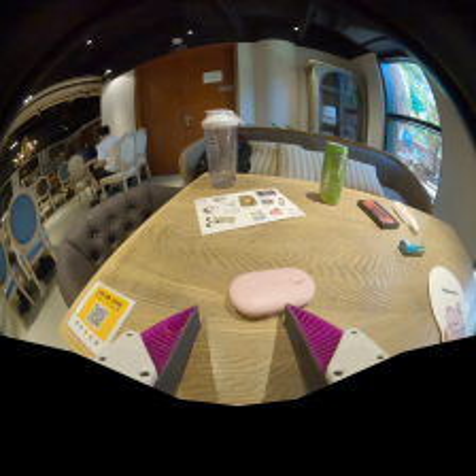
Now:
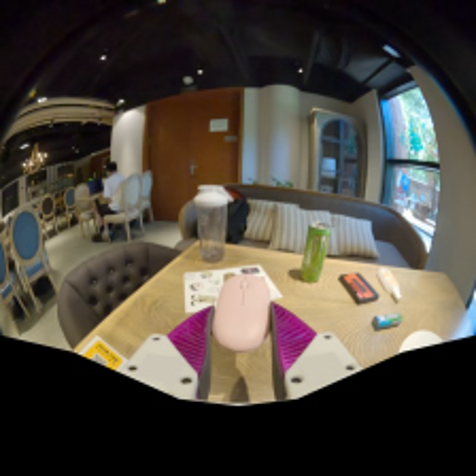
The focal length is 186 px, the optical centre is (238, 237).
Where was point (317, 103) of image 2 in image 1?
[315, 56]
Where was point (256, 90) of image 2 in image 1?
[250, 44]
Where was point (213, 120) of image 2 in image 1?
[206, 72]
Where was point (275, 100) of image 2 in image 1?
[270, 52]
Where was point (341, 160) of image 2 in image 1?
[341, 109]
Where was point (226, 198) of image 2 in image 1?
[236, 120]
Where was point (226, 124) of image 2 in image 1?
[220, 75]
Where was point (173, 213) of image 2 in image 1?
[171, 166]
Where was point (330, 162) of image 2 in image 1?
[330, 110]
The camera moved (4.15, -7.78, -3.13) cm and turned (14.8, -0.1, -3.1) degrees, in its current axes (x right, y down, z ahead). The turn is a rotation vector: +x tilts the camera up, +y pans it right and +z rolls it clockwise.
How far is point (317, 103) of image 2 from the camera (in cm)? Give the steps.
Same point in image 1: (315, 56)
Lens distortion: too large to triangulate
Depth ≈ 227.9 cm
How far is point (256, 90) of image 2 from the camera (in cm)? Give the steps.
Same point in image 1: (250, 44)
Lens distortion: too large to triangulate
Depth ≈ 235.4 cm
